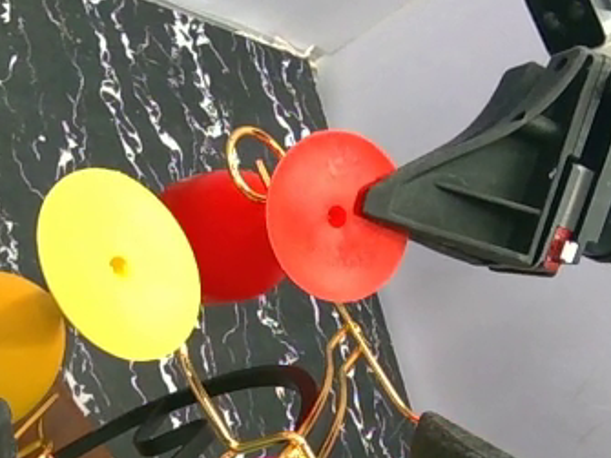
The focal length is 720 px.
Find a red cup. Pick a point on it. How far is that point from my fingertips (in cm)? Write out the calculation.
Where the fingertips would meet: at (208, 424), depth ≈ 14.9 cm
Red cup: at (223, 223), depth ≈ 38.3 cm
Ahead = object depth - fingertip depth = 38.3 - 14.9 = 23.4 cm
Right of the fingertips ≈ 0.5 cm
Down from the fingertips ≈ -7.7 cm
Straight-line distance = √(ahead² + right² + down²) = √(23.4² + 0.5² + (-7.7)²) = 24.6 cm
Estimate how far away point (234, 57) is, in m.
0.866
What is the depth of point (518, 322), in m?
0.849
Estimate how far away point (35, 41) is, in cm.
64.4
